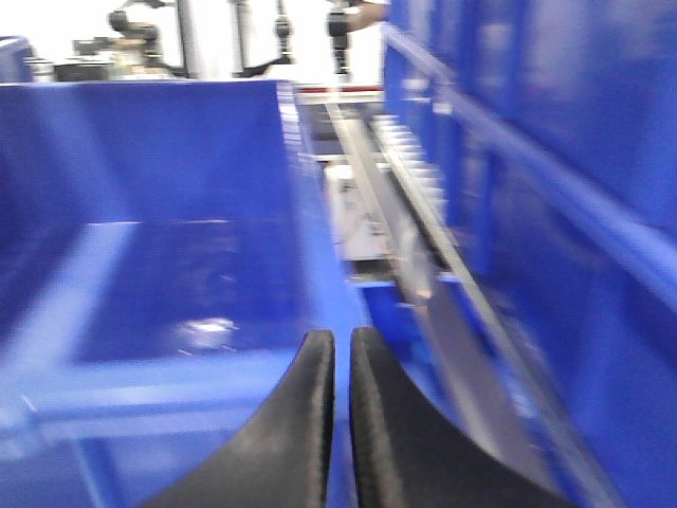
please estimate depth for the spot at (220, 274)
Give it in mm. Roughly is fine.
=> 550 mm.
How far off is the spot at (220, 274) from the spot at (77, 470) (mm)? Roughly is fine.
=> 367 mm.
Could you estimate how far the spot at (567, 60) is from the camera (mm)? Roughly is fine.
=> 351 mm.
